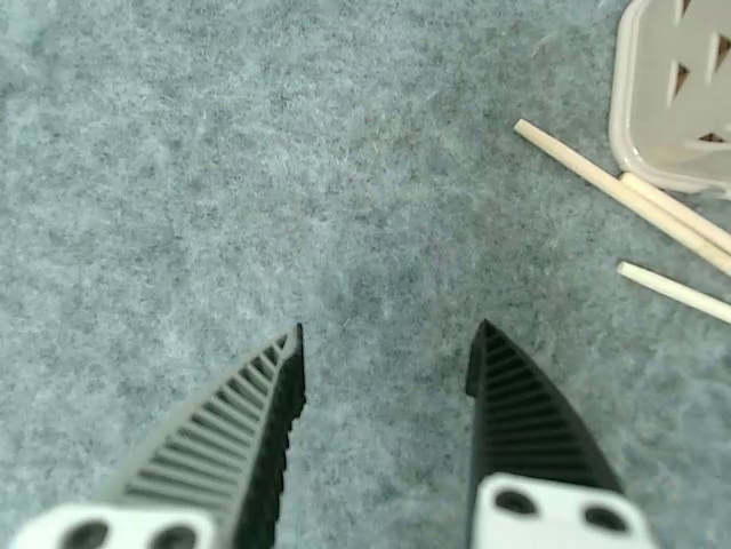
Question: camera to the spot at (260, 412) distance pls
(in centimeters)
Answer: 10.0 centimeters

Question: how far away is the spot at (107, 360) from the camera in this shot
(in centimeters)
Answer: 14.1 centimeters

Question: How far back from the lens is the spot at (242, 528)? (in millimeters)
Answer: 77 millimeters

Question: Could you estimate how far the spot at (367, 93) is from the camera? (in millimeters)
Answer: 146 millimeters

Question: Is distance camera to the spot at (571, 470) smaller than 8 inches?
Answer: yes

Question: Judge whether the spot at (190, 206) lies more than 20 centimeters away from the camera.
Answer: no

